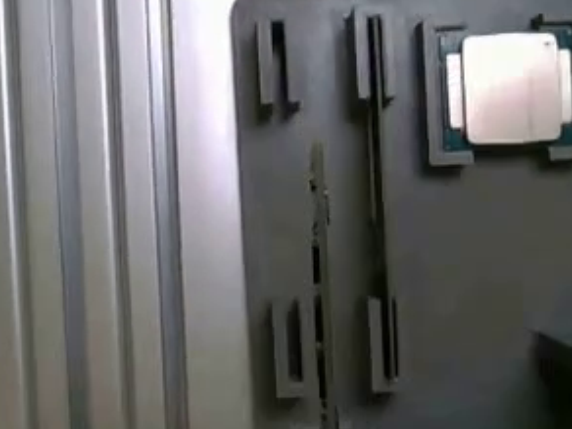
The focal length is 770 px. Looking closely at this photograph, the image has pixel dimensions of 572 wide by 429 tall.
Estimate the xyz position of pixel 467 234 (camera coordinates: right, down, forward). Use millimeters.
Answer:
(73, 8, 313)

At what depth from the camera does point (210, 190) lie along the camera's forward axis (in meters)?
0.312

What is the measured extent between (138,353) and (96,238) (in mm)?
50

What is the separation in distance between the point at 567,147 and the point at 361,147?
0.080m

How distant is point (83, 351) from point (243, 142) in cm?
10.7

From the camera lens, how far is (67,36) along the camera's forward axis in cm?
31.2

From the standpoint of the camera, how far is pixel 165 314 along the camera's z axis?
0.313 meters

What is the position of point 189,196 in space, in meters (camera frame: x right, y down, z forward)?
(-0.039, -0.007, 0.311)

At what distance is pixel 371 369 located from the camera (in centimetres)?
29.3

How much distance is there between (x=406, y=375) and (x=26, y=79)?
190mm

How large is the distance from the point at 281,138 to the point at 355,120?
0.100 feet

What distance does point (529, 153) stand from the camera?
1.032ft

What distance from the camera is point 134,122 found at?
312mm

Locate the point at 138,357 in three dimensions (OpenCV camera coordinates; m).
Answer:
(-0.060, 0.058, 0.311)

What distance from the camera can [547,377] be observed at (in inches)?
12.41

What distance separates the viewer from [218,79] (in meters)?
0.312

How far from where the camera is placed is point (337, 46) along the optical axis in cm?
31.0

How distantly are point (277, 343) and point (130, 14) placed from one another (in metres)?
0.144
